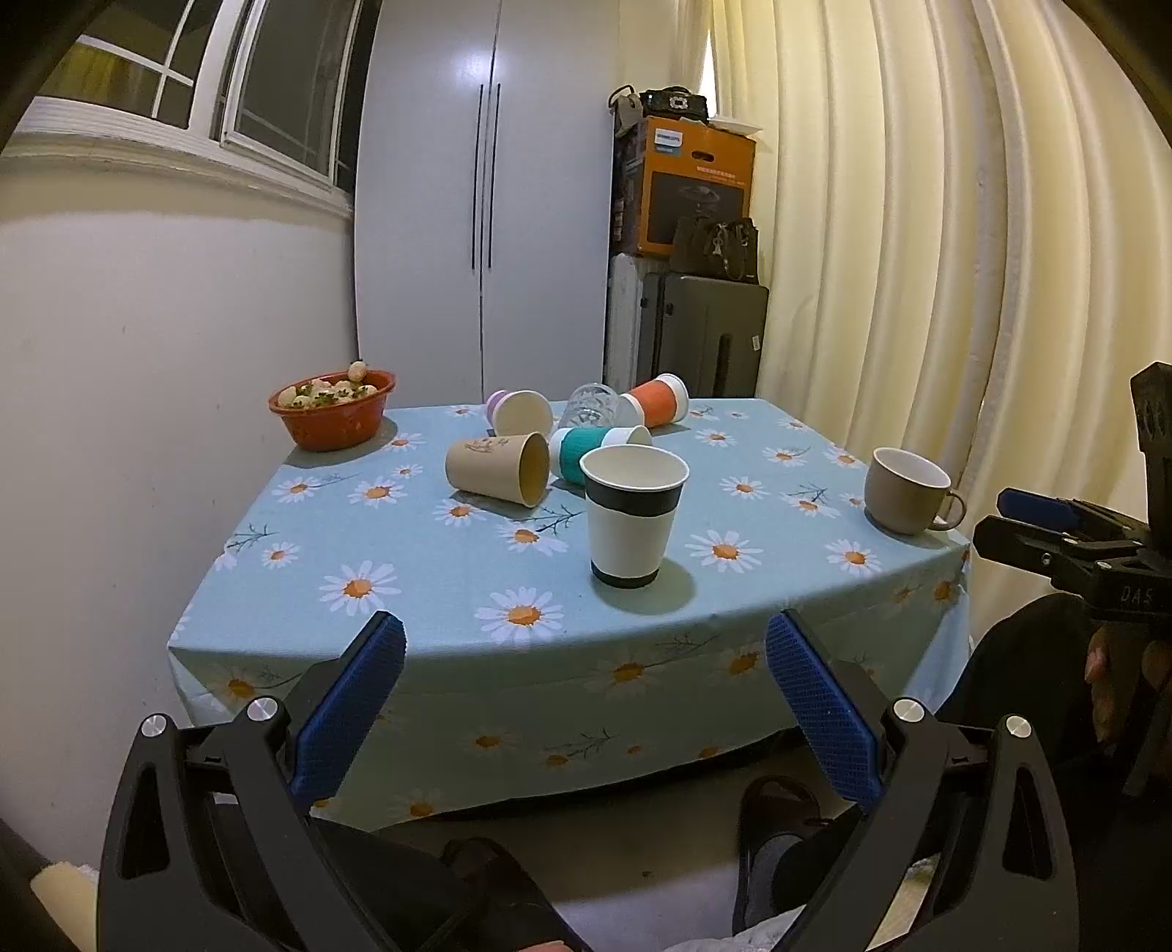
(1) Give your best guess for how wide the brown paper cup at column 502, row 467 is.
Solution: Around 57 mm.
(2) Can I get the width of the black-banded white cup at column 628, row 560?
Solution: Around 62 mm.
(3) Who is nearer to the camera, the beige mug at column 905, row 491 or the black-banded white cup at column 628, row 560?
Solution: The black-banded white cup.
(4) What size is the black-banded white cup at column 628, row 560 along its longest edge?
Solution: Around 107 mm.
